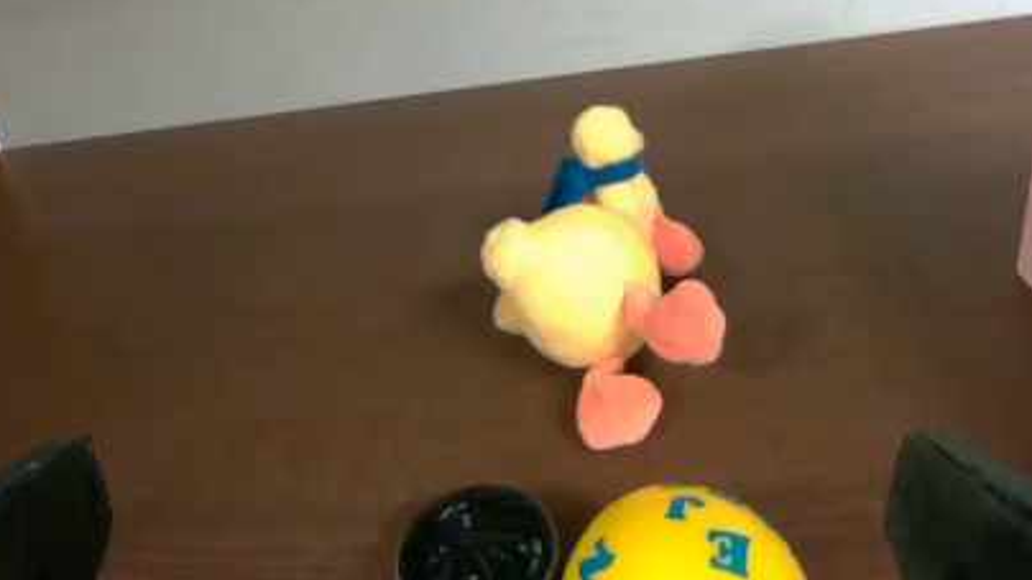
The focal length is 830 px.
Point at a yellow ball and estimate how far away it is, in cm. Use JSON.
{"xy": [685, 571], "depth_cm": 20.9}
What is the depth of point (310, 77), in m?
0.660
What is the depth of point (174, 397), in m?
0.389
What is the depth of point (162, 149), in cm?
65.7
